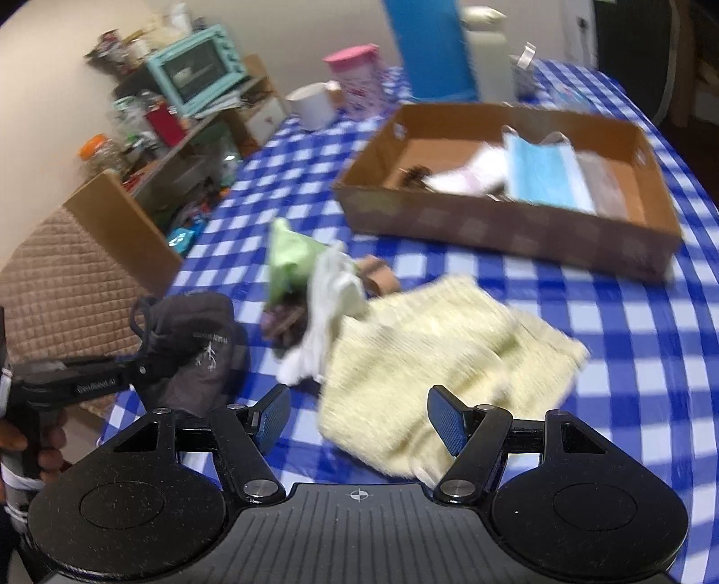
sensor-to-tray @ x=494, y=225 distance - 27.1 centimetres.
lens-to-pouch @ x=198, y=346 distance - 27.5 centimetres.
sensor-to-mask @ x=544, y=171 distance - 32.0 centimetres.
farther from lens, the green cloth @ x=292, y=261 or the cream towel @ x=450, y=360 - The green cloth.
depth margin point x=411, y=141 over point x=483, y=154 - 9.8 centimetres.
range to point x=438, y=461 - 18.8 centimetres.
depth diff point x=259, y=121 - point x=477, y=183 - 82.6 centimetres.
